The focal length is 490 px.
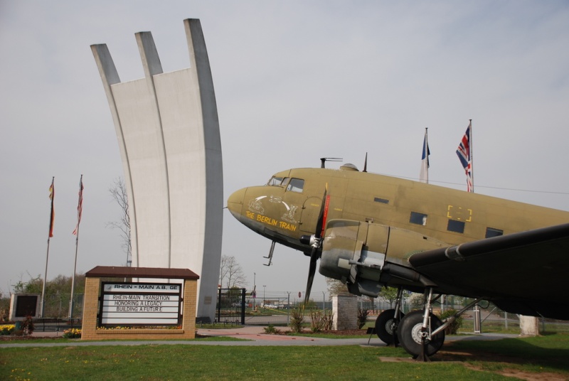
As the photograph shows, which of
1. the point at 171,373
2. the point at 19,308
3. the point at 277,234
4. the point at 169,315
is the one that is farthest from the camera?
the point at 19,308

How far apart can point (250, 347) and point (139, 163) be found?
24.3 metres

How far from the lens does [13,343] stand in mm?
17938

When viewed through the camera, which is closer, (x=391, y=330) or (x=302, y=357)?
(x=302, y=357)

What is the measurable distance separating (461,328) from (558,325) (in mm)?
6005

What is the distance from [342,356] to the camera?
45.6ft

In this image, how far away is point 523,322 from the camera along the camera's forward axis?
24.9 m

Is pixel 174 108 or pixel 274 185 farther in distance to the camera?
pixel 174 108

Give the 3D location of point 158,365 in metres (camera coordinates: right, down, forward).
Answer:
(-3.12, 4.32, 12.17)

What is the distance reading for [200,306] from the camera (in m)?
33.0

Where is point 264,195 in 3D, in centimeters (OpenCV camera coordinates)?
(-68, 18, 1650)

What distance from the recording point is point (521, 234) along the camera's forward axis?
10438 mm

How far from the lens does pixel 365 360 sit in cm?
1306

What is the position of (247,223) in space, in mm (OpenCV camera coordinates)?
(-1267, 1122, 16688)

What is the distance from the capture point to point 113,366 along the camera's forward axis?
1191cm

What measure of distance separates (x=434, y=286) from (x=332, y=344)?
5.63m

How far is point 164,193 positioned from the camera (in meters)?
36.2

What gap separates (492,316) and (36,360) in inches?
1771

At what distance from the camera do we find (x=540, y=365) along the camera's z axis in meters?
12.9

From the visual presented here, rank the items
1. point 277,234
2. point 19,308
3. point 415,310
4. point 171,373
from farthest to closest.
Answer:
point 19,308 > point 277,234 > point 415,310 > point 171,373

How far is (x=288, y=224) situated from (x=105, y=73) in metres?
27.5

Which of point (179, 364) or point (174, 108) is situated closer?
point (179, 364)

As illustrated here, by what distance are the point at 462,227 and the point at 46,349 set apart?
530 inches
